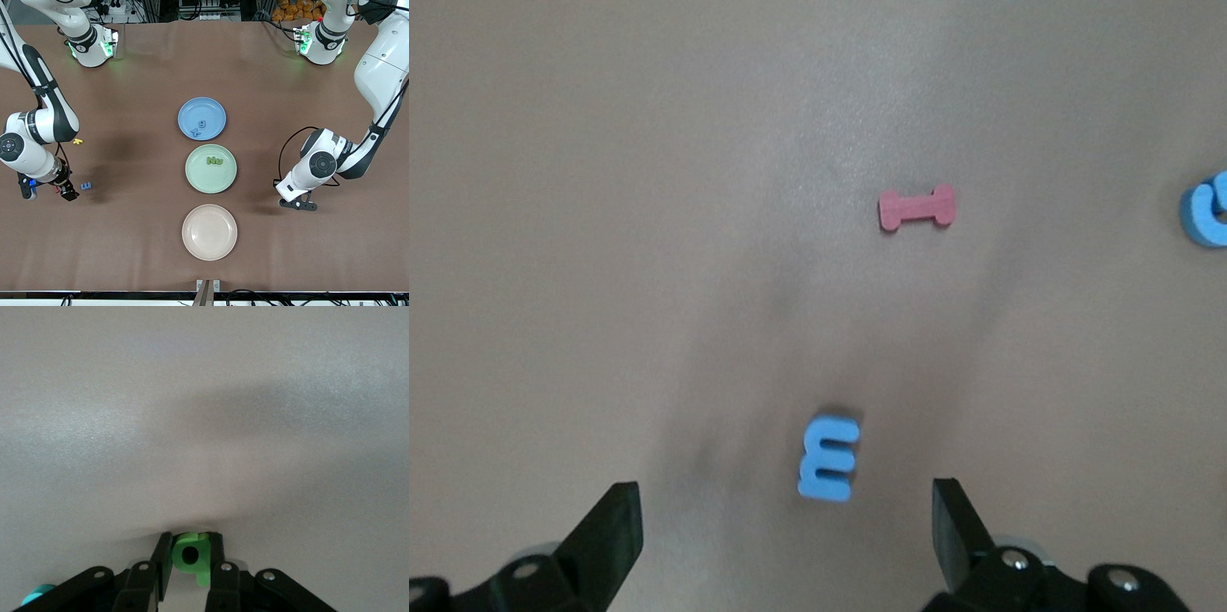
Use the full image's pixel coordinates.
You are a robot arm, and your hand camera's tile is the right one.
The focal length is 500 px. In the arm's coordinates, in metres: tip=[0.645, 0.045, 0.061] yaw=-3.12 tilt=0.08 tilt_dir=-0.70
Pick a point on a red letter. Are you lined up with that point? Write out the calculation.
Red letter: at (917, 208)
Spot straight below the gripper: (803, 431)
Error right in the image ≈ 0.051 m
Error up in the image ≈ 0.099 m
Image right, in the arm's axes = (cos(yaw), sin(yaw)) = (cos(-3.12), sin(-3.12)) = (-1.000, -0.022)
Image up, in the arm's axes = (-sin(yaw), cos(yaw)) = (0.022, -1.000)
Move = error right × image right + error up × image up = 0.051 × (-1.000, -0.022) + 0.099 × (0.022, -1.000) = (-0.049, -0.100) m
Target = tip + move = (0.645, 0.045) + (-0.049, -0.100) = (0.596, -0.055) m
Length of the move = √((-0.049)² + (-0.100)²) = 0.111 m
Lined up (within 0.02 m)? 0.111 ≥ 0.02, so no
